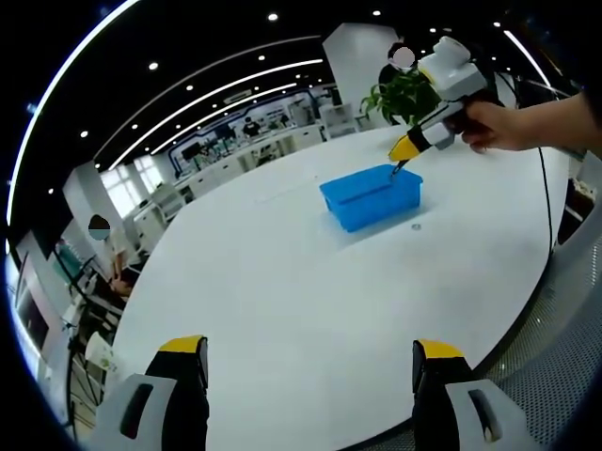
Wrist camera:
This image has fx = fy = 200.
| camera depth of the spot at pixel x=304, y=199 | 19.0 in |
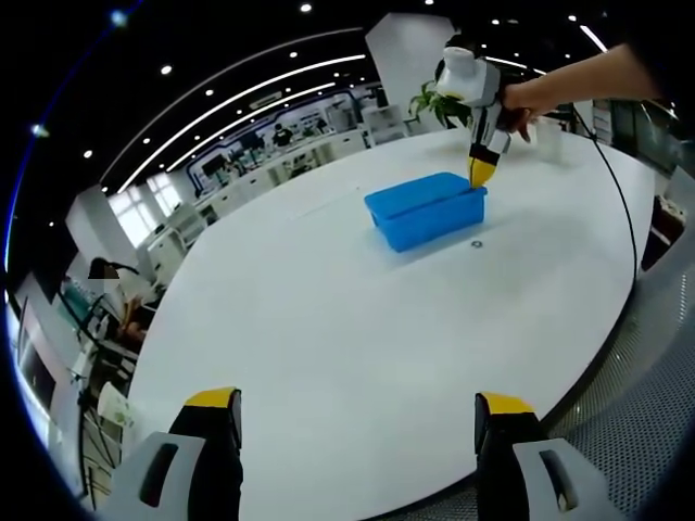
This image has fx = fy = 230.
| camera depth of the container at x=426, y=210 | 11.2 in |
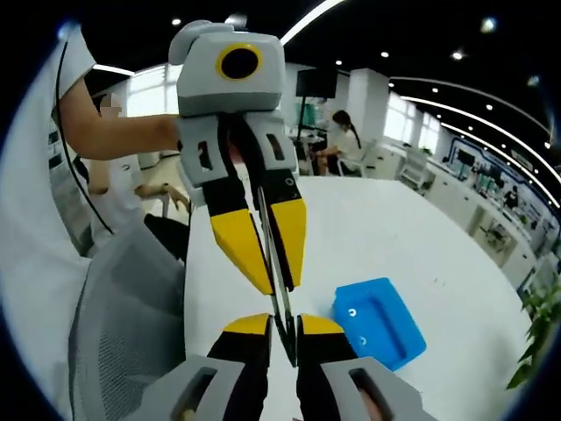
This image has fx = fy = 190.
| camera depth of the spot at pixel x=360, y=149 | 79.2 in |
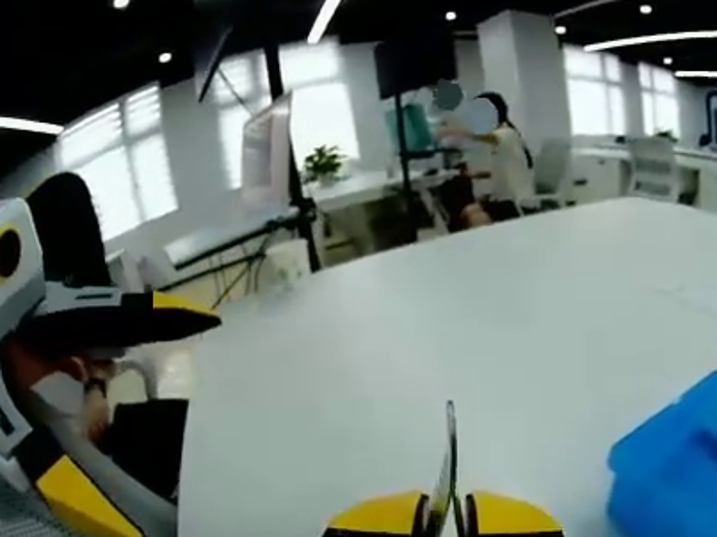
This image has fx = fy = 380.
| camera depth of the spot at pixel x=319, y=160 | 118.7 in |
